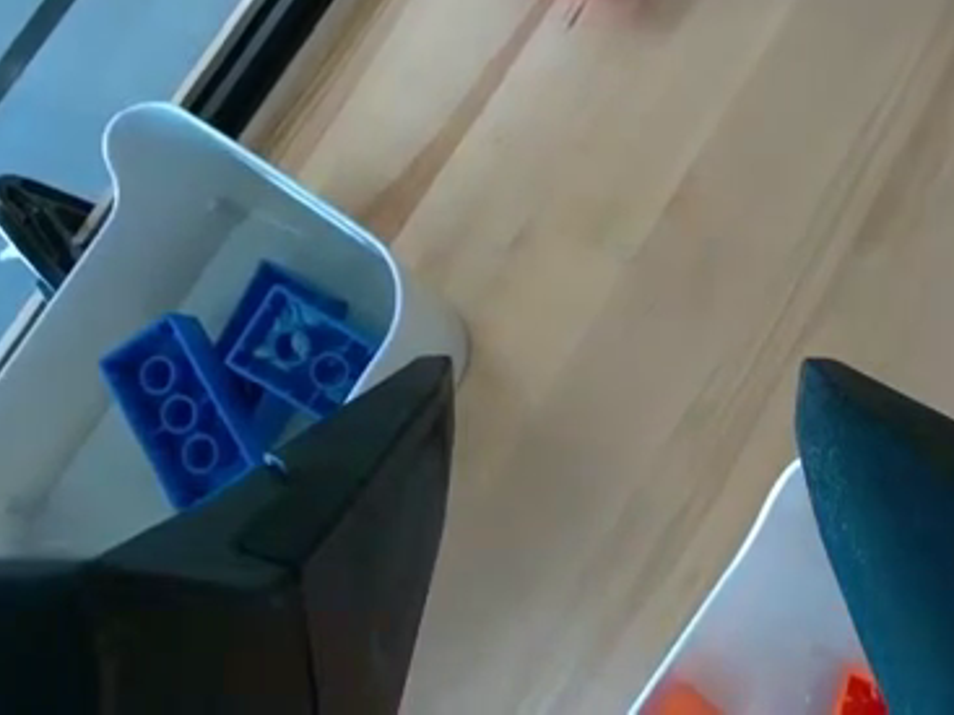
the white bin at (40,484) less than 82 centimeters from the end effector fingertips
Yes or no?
yes
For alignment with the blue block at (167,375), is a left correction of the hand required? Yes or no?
yes
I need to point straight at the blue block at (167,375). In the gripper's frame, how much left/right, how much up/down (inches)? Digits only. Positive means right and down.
(-6.1, 3.6)
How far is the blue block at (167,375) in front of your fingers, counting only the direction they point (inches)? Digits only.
6.9
